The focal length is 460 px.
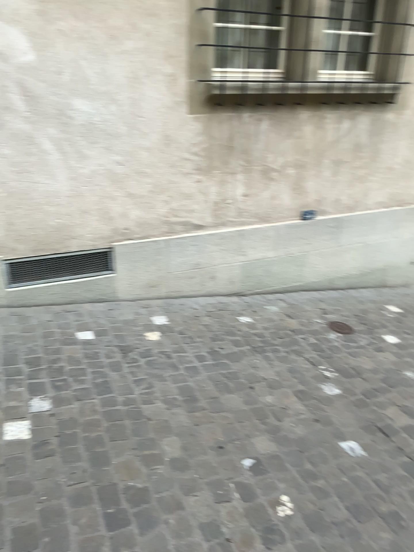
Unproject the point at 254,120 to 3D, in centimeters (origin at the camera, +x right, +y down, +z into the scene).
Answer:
(33, -103, 315)

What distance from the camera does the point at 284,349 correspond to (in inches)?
116

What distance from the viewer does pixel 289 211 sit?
3385mm

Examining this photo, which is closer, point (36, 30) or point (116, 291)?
point (36, 30)

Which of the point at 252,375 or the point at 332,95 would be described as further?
the point at 332,95

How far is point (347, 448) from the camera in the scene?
220cm

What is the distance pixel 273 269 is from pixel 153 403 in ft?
5.53

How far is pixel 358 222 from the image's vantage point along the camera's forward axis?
3705mm

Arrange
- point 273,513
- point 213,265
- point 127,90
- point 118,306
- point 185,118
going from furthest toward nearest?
1. point 213,265
2. point 118,306
3. point 185,118
4. point 127,90
5. point 273,513

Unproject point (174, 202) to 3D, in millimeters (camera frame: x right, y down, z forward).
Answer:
(-214, -458, 3104)

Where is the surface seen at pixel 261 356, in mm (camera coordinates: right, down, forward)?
(341, 534, 2842)

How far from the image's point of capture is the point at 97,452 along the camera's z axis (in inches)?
75.8

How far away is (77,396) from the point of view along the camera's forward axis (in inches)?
87.7

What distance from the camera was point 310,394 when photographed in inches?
100

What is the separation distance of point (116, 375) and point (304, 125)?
217 cm

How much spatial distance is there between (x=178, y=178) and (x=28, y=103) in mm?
1009

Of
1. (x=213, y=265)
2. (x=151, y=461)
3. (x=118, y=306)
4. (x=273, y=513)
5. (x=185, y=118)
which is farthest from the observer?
(x=213, y=265)

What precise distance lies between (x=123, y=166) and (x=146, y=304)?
97 cm

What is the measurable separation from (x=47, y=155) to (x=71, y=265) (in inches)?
28.0

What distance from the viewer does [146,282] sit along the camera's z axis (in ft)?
10.7

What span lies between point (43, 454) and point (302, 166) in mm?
2500

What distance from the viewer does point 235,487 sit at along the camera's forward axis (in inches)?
73.9
